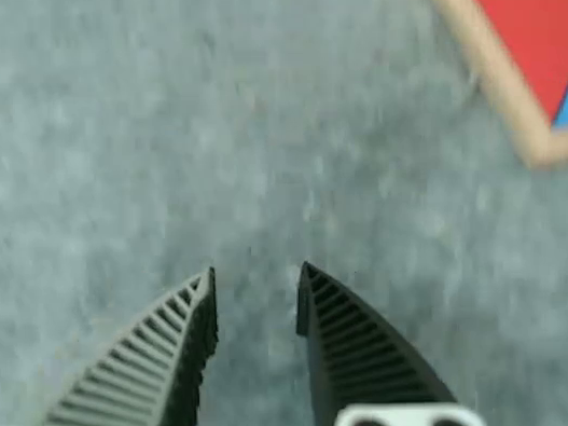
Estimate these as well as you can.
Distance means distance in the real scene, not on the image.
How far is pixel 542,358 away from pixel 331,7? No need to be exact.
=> 14cm or so.
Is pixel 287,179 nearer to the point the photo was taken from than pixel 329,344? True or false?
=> false
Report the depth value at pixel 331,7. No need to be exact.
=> About 19cm.
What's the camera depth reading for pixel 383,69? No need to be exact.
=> Pixel 383,69 sits about 18cm away.
